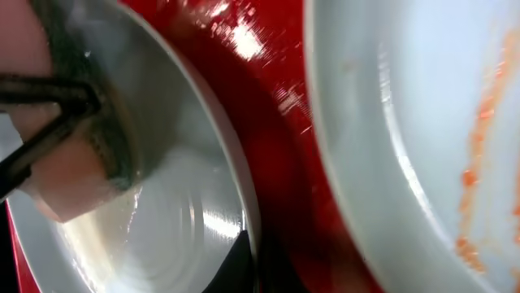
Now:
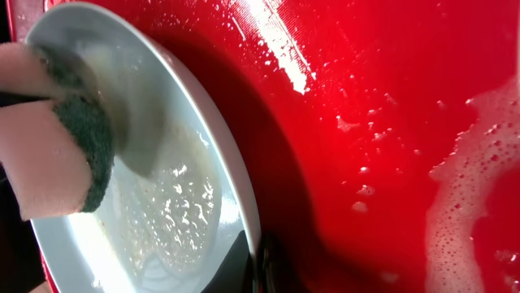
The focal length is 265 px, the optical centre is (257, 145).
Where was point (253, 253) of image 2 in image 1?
on the gripper
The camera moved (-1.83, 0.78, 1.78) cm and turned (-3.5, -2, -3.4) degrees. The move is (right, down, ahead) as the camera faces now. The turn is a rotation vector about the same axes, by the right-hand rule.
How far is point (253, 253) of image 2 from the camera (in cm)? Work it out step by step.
In image 1: it moves with the camera, so can't triangulate
Depth ≈ 7.7 cm
